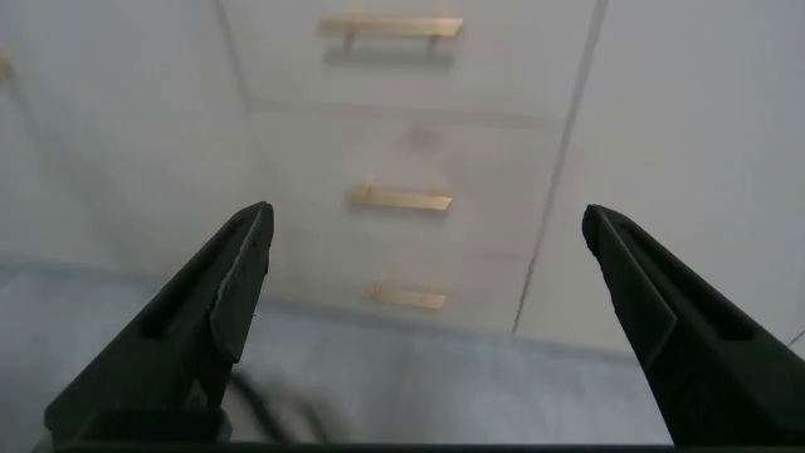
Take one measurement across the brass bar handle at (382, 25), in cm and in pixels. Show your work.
Real size ≈ 15.1 cm
Endpoints: (320, 24), (462, 27)
Size in the image = √((462 − 320)² + (27 − 24)²) = 142 px
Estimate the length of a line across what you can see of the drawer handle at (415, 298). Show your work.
Real size ≈ 14.0 cm
Endpoints: (369, 290), (443, 303)
Size in the image = √((443 − 369)² + (303 − 290)²) = 75 px
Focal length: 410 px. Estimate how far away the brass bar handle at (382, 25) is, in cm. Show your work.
Depth = focal length × real size / size in the image = 410 × 15.1 / 142 = 43.6 cm
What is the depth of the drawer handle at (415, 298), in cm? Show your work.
Depth = focal length × real size / size in the image = 410 × 14.0 / 75 = 76.5 cm
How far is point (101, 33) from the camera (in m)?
0.507
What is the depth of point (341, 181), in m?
0.598
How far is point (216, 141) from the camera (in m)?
0.596
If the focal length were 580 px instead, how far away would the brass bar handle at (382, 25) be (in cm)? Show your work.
Depth = focal length × real size / size in the image = 580 × 15.1 / 142 = 61.7 cm
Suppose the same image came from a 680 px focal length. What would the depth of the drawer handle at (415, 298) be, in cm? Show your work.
Depth = focal length × real size / size in the image = 680 × 14.0 / 75 = 126.9 cm
